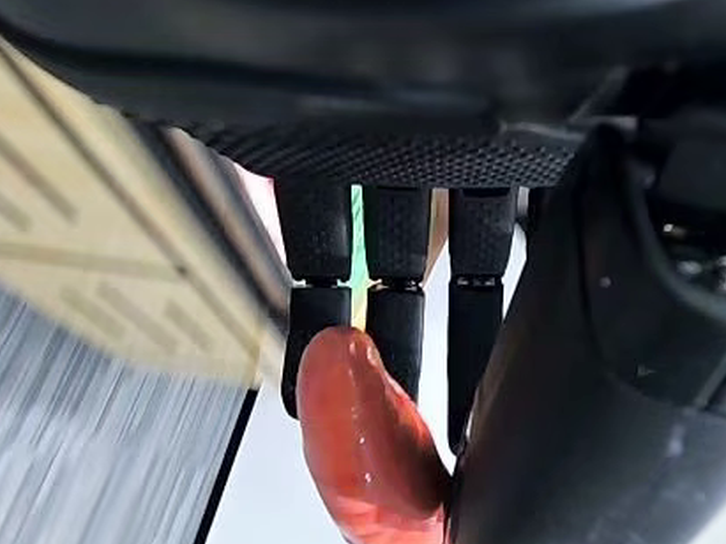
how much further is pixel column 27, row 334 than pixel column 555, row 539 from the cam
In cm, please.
Around 107.6 cm
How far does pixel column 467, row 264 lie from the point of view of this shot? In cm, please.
Around 13.3 cm
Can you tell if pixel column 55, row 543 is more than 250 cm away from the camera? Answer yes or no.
No
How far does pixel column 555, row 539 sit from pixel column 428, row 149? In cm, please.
Around 6.1 cm
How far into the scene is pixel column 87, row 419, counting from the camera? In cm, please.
Around 132.8 cm
